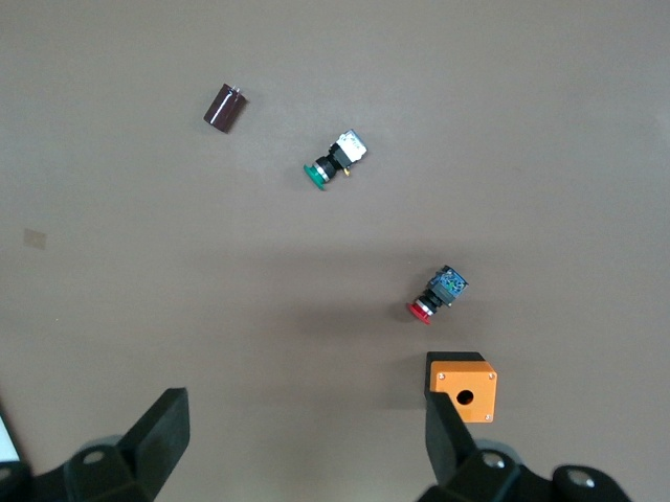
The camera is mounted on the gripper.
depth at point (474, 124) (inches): 20.3
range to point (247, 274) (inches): 21.8
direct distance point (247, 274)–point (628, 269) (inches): 20.5
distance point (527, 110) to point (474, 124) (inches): 2.7
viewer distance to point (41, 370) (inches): 22.9
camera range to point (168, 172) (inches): 20.9
